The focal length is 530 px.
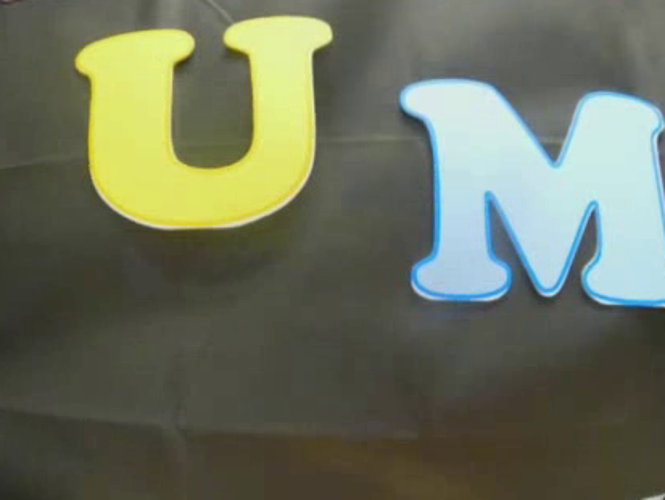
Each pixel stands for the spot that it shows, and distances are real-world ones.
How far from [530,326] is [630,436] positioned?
25.9 cm

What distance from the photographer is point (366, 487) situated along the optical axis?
0.636m

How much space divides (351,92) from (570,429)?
61.1 cm

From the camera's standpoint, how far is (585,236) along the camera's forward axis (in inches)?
25.72

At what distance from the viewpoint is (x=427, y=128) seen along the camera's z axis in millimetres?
706

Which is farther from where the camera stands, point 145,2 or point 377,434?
point 145,2

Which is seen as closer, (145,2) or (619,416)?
(619,416)

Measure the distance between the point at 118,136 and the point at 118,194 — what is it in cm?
10.8

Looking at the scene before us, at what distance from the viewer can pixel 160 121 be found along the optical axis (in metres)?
0.727

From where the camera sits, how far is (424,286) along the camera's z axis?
0.664m

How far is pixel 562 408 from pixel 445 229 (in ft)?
1.036

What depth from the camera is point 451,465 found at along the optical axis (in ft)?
2.091

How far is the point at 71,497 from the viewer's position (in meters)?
0.632

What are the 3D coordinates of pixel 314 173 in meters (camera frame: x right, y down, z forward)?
(-0.021, -0.119, 0.698)

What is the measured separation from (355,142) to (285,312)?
0.923ft

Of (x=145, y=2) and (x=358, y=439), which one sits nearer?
(x=358, y=439)

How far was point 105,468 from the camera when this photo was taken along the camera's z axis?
0.637 metres

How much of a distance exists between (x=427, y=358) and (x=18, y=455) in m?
0.649

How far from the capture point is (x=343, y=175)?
0.698 meters

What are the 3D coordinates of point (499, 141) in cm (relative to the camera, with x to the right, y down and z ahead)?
(23.9, -17.8, 68.9)

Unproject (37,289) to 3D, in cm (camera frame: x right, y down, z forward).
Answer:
(-43.4, 5.4, 67.4)
